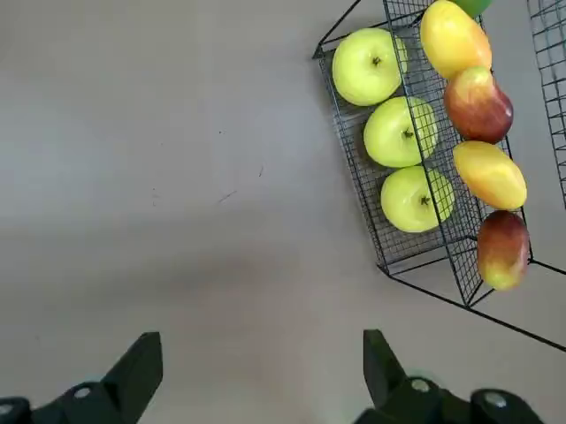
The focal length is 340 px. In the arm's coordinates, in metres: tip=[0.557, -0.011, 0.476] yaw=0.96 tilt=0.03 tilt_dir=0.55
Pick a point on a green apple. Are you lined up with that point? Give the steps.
Green apple: at (366, 75)
Going straight down, the gripper lands at: (273, 211)
Offset right in the picture ≈ 0.136 m
Offset up in the picture ≈ 0.208 m
Picture right, in the arm's axes = (cos(yaw), sin(yaw)) = (cos(0.96), sin(0.96)) = (0.574, 0.819)
Picture up, in the arm's axes = (-sin(yaw), cos(yaw)) = (-0.819, 0.574)
Move = offset right * picture right + offset up * picture up = 0.136 * (0.574, 0.819) + 0.208 * (-0.819, 0.574) = (-0.092, 0.231) m
New position = tip + move = (0.557, -0.011) + (-0.092, 0.231) = (0.465, 0.220) m
Length of the move = sqrt((-0.092)^2 + 0.231^2) = 0.249 m
Lined up (within 0.02 m)? 0.249 >= 0.02, so no
